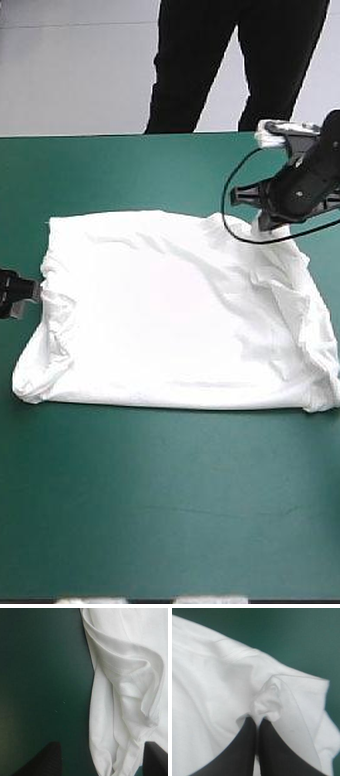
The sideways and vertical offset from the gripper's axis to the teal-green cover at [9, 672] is 0.10 m left and 0.02 m up.
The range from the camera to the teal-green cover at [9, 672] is 0.23 m.
